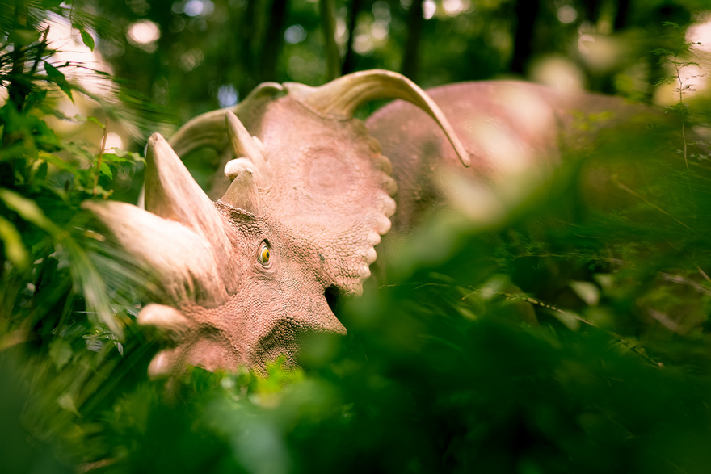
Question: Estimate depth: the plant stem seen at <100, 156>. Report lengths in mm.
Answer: The camera is 2098 mm from the plant stem seen at <100, 156>.

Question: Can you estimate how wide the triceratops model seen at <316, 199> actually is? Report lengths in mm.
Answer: About 1105 mm, judging by the image.

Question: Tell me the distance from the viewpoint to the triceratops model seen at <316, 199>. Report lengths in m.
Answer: I'd estimate 2.874 m.

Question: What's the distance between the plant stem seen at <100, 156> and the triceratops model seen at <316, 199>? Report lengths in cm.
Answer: It comes to 102.2 cm.

